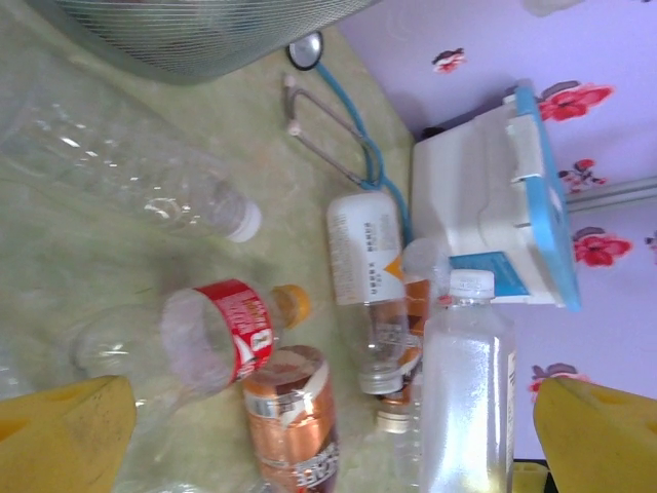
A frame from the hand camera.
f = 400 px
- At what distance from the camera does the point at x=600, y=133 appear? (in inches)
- It's about 25.7 in away.
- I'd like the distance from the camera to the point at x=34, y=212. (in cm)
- It's roughly 19.8 cm from the lens.
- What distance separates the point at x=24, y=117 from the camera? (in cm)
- 15.9 cm from the camera.
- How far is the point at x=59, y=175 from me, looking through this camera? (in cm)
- It's about 18.6 cm away.
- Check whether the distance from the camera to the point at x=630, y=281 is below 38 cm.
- no
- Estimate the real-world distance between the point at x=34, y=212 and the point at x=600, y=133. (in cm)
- It's about 76.5 cm.
